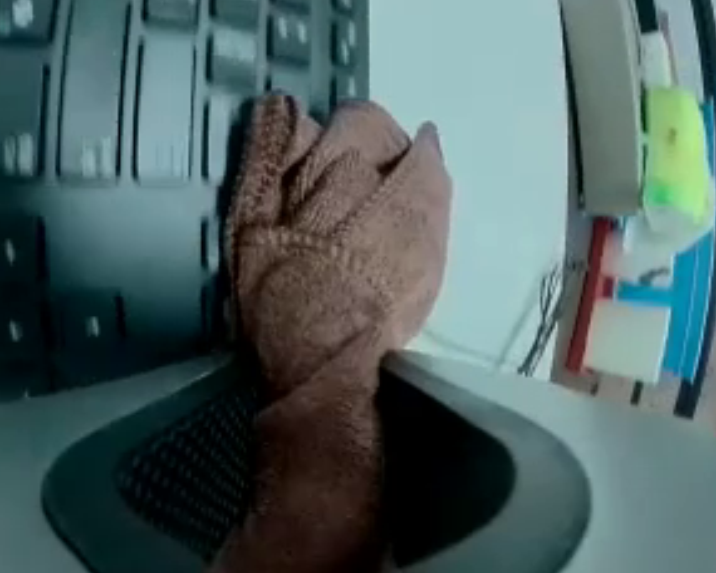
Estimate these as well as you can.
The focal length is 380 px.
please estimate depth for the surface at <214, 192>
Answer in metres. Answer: 0.098 m
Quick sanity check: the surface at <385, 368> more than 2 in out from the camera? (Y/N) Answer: Y
